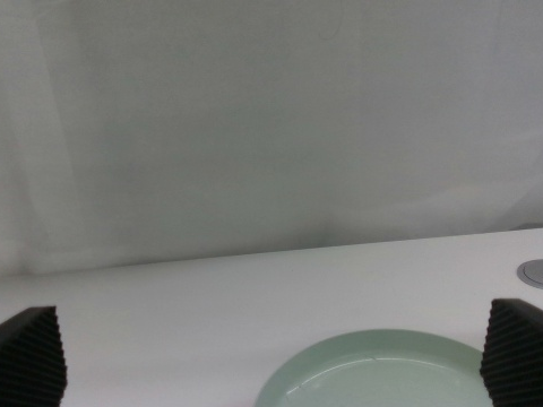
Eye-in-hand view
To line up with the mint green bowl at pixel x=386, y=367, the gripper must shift right.
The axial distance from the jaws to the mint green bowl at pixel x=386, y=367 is 9 in.
